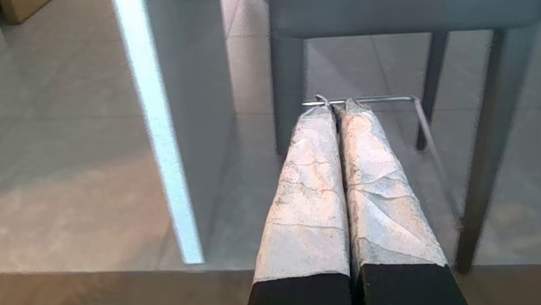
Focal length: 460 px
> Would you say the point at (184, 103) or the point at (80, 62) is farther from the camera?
point at (80, 62)
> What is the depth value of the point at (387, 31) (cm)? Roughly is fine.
61
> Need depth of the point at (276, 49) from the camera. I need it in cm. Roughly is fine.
64
